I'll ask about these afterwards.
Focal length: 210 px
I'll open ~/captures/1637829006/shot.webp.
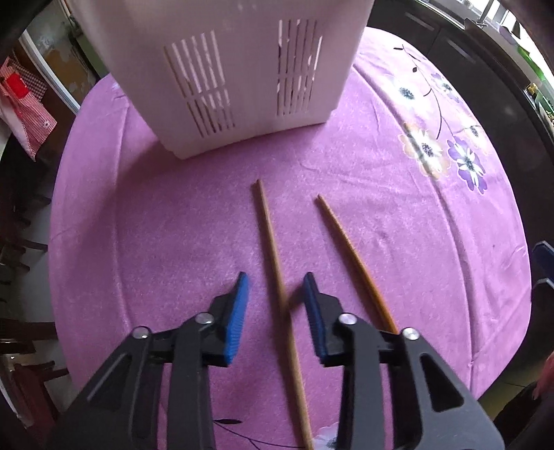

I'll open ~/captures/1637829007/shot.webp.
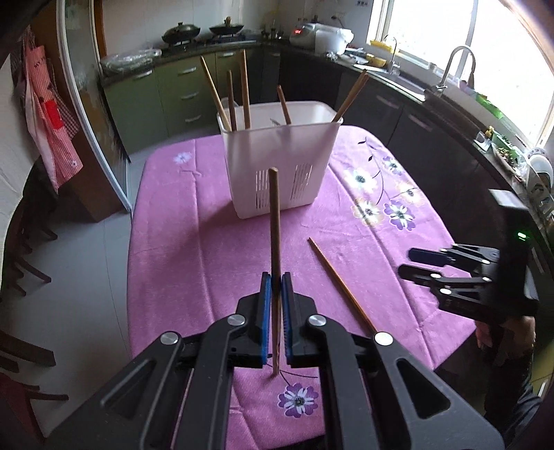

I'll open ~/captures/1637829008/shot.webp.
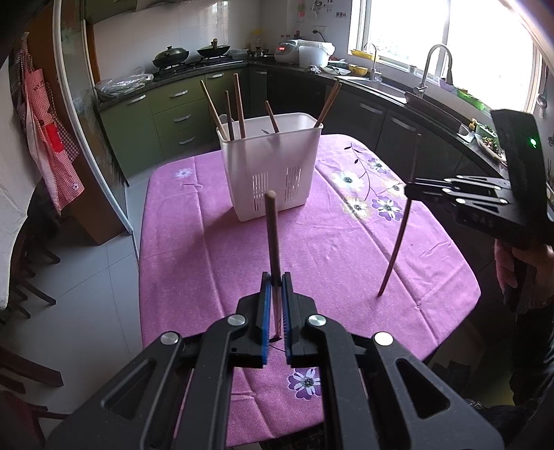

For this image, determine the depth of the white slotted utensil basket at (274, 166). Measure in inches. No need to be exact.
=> 12 inches
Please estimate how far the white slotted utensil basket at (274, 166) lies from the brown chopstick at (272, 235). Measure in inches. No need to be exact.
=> 8 inches
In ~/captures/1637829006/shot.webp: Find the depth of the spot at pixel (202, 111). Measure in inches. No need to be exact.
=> 4 inches
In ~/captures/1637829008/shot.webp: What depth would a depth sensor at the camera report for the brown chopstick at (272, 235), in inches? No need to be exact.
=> 4 inches
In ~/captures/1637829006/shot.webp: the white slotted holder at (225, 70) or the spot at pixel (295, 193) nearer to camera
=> The white slotted holder at (225, 70)
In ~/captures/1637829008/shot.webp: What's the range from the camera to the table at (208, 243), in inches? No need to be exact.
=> 14 inches
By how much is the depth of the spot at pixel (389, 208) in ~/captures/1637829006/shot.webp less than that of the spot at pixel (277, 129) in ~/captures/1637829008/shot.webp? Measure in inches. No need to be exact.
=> 5 inches
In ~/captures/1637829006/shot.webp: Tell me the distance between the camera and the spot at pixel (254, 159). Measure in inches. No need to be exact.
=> 6 inches
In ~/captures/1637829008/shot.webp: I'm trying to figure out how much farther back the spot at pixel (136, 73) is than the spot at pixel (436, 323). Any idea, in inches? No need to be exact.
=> 37 inches
